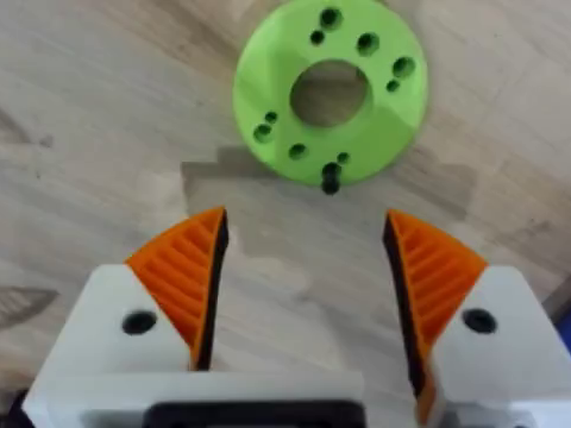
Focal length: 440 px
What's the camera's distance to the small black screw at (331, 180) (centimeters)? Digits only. 20.6
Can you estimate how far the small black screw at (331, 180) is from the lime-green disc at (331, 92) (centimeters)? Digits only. 4.4
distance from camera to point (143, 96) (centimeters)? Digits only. 21.3
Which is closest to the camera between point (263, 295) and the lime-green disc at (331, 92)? lime-green disc at (331, 92)
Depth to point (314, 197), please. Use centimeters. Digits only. 24.2
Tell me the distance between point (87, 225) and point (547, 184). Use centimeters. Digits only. 26.0
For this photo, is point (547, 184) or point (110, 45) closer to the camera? point (110, 45)
